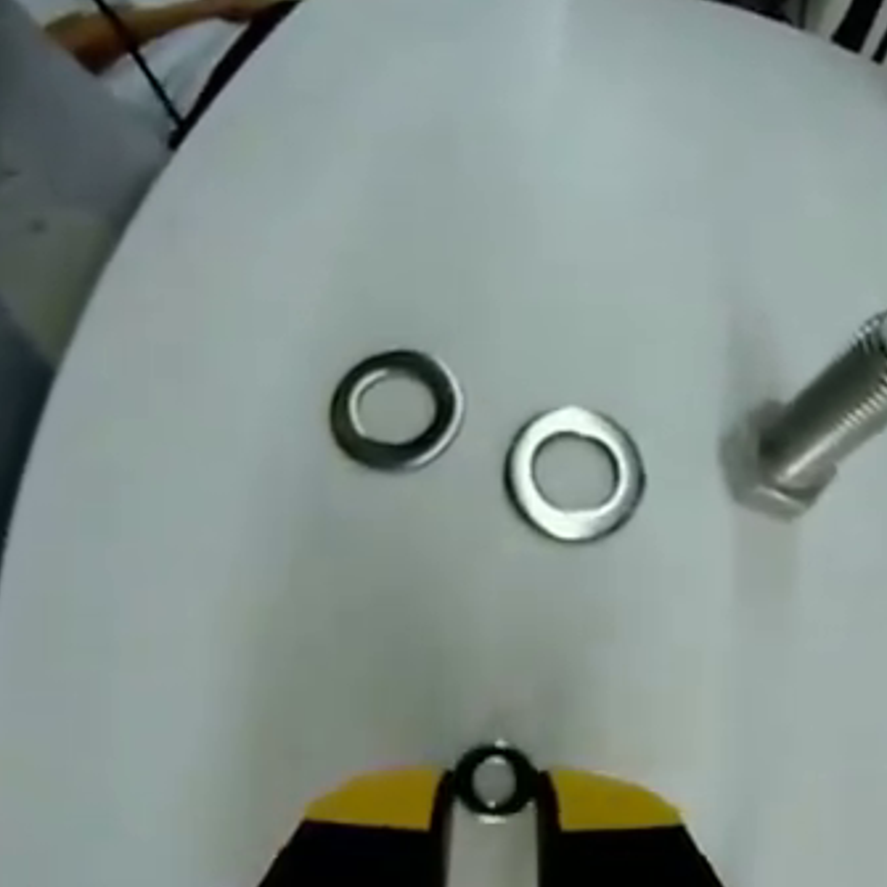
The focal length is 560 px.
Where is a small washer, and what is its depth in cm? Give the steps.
Position in the image: (562, 522)
Opposite edges: (544, 414), (604, 535)
Size in pixels = √((604 - 544)² + (535 - 414)²) = 135 px
Real size ≈ 3.5 cm
Depth = focal length × real size / size in pixels = 560 × 3.5 / 135 = 14.5 cm
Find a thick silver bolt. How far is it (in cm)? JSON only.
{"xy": [885, 372], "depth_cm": 8.1}
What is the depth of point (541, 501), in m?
0.138
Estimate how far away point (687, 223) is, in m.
0.166
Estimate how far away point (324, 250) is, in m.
0.163
